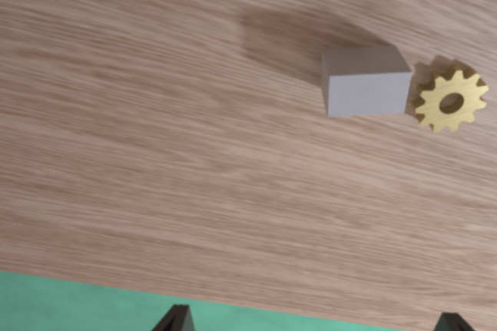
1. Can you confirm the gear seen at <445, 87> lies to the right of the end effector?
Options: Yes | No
Yes
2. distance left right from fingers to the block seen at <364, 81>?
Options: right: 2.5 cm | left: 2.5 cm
right: 2.5 cm
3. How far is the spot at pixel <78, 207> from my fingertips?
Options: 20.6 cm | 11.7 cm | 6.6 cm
20.6 cm
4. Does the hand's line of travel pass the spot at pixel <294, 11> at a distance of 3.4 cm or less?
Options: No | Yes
No
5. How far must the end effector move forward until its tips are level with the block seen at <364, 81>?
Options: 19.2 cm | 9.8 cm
9.8 cm
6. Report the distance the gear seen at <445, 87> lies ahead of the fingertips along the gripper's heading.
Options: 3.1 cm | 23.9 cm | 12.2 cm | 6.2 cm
12.2 cm
